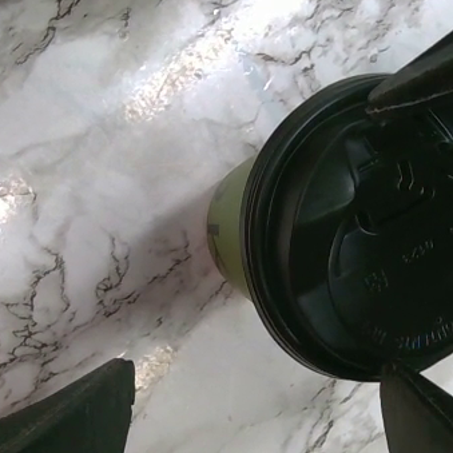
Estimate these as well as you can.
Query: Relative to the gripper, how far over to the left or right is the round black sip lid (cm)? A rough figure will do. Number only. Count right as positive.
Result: 3
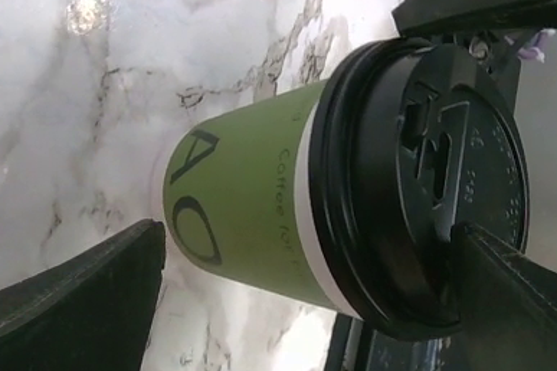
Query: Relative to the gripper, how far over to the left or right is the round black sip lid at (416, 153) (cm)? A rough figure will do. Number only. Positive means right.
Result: 3
